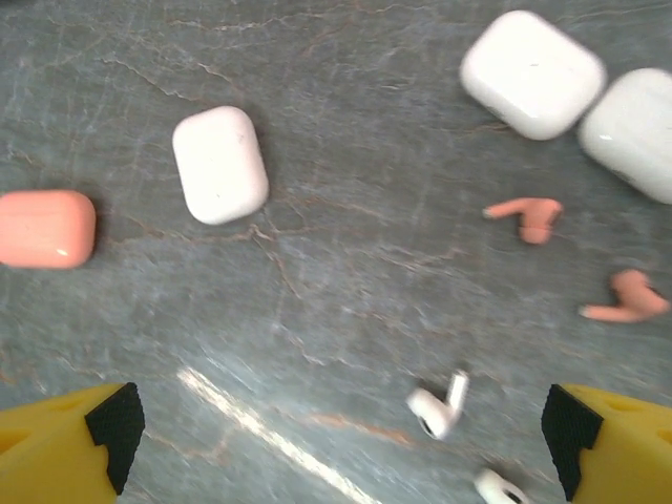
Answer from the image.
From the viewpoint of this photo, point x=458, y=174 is 20.6 centimetres away.
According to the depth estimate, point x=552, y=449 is 8.9 centimetres from the camera.
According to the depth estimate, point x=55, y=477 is 6.7 centimetres from the camera.
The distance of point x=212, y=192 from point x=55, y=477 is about 15.7 centimetres.
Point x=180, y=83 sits 23.9 centimetres from the camera.
